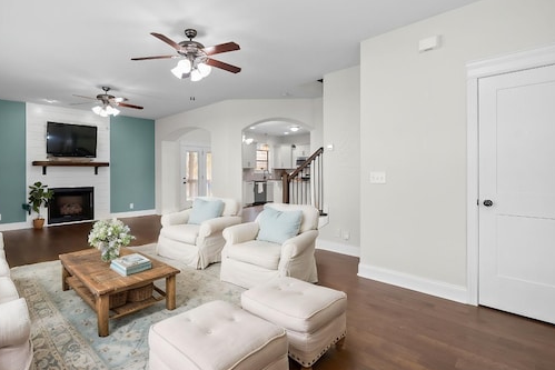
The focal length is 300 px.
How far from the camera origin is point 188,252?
3.91 metres

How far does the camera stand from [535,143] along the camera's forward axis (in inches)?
108

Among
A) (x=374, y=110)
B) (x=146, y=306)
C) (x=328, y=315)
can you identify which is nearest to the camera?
(x=328, y=315)

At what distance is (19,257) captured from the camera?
4.13 metres

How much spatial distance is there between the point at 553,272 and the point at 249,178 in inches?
354

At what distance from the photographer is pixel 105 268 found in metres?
2.66

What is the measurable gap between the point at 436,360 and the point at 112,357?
217 centimetres

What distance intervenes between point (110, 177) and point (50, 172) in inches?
52.5

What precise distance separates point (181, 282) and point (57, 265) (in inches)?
76.1

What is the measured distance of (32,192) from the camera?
6.11 m

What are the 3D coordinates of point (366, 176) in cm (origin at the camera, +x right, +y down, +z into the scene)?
(102, -11, 366)

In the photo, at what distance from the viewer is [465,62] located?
299cm

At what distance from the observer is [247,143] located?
420 inches

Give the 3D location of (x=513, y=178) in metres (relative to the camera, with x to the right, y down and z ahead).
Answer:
(2.05, -0.07, 2.86)

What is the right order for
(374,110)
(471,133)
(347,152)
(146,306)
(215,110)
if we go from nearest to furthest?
(146,306) < (471,133) < (374,110) < (347,152) < (215,110)

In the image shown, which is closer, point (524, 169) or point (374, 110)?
point (524, 169)

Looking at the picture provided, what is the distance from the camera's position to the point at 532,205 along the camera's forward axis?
2792 mm

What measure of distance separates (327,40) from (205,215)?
276cm

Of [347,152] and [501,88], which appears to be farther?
[347,152]

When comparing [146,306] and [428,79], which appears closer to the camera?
[146,306]

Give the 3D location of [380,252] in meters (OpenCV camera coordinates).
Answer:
(1.15, 0.76, 3.59)

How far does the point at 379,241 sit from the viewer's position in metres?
3.58

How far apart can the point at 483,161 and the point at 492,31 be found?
117 centimetres
